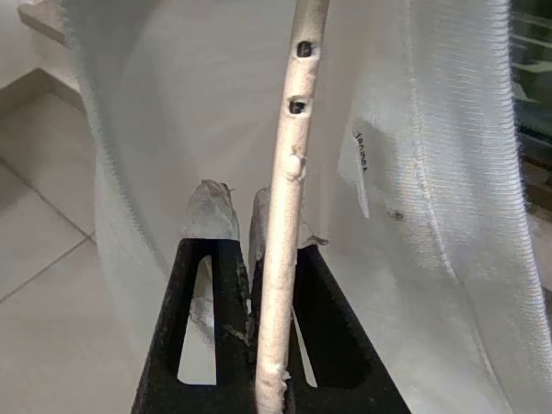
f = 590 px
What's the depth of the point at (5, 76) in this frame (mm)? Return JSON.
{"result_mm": 1557}

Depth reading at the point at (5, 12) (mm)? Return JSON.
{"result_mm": 1479}

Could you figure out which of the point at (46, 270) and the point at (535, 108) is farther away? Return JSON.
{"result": "point at (46, 270)"}

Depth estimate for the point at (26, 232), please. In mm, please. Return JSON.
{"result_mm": 1281}

